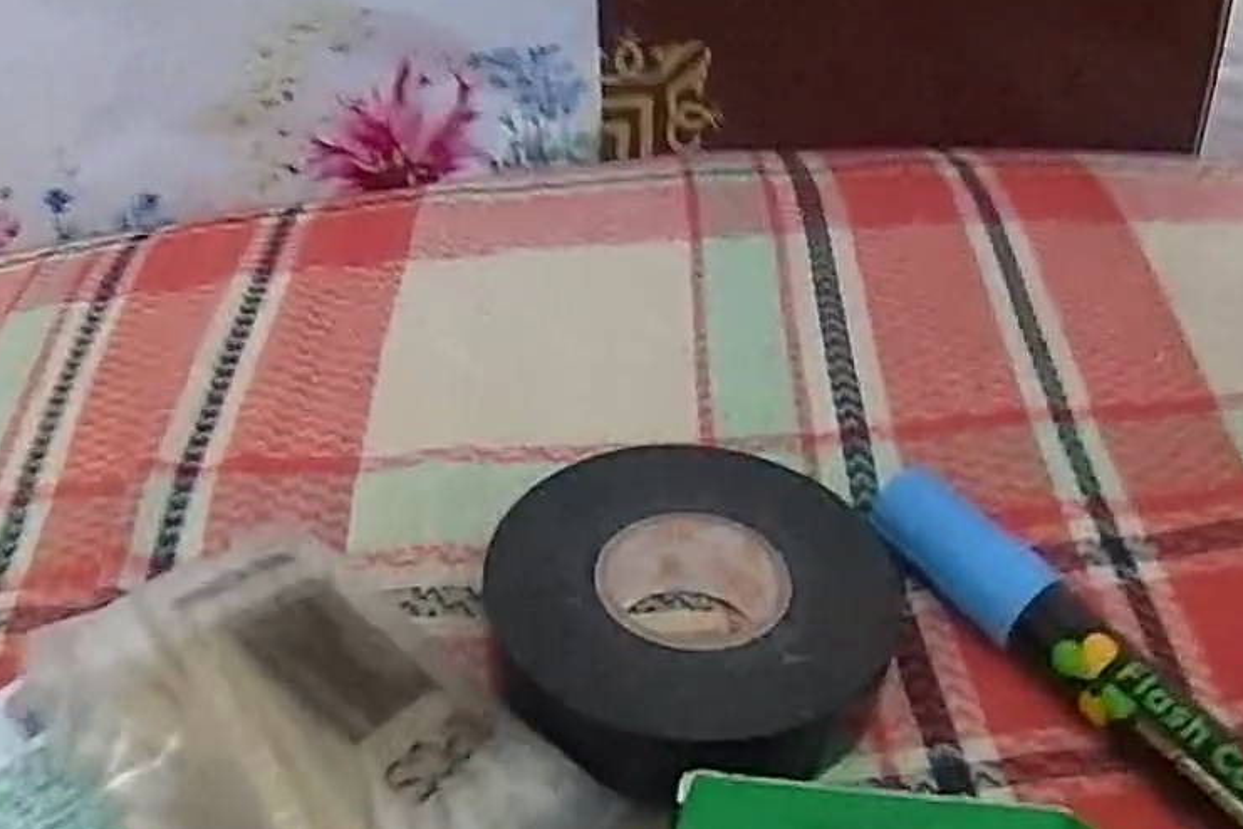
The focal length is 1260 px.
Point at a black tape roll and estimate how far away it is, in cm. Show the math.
Position in the image: (678, 604)
Opposite edges: (498, 654), (900, 578)
Size in pixels = √((900 − 498)² + (654 − 578)²) = 409 px
True size ≈ 7.5 cm
Depth = focal length × true size / size in pixels = 1260 × 7.5 / 409 = 23.1 cm
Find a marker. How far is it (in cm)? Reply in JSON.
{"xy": [948, 544], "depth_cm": 24.3}
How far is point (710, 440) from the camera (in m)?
0.28
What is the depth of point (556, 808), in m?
0.18
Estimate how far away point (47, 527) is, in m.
0.24
